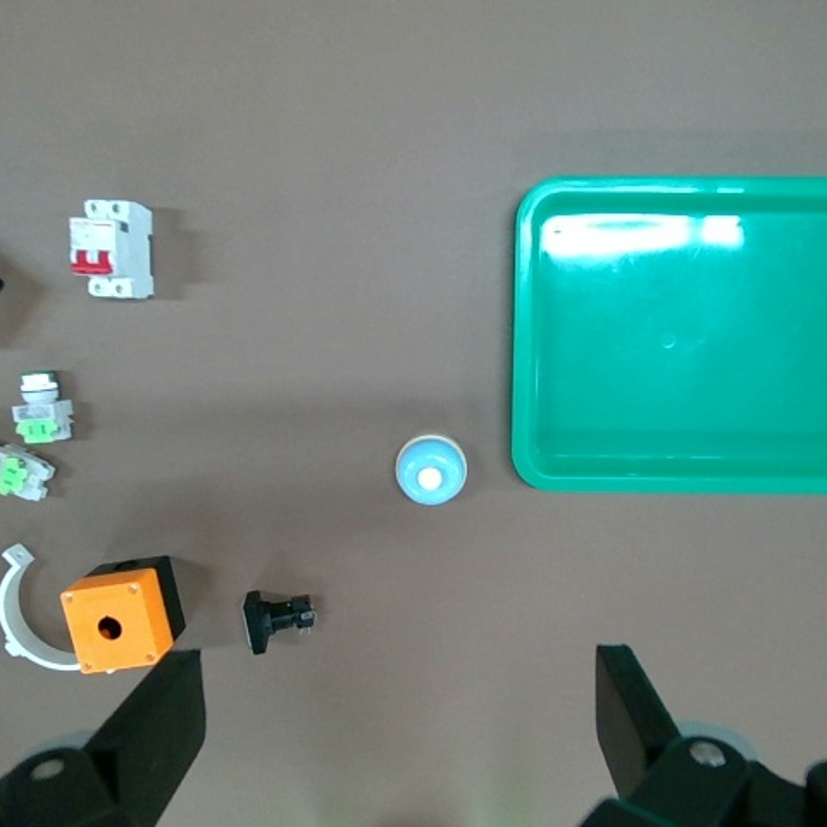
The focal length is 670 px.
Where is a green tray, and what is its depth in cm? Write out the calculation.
Position in the image: (712, 336)
Edges: (719, 178), (719, 491)
Span in pixels = 491 − 178 = 313 px
Real span ≈ 26.1 cm
Distance from the camera = focal length × real span ÷ span in pixels = 670 × 26.1 ÷ 313 = 55.9 cm
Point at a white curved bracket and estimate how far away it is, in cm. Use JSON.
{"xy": [23, 645], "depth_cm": 62.8}
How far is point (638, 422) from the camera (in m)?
0.59
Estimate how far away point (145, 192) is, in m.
0.57
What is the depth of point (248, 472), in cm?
61.5
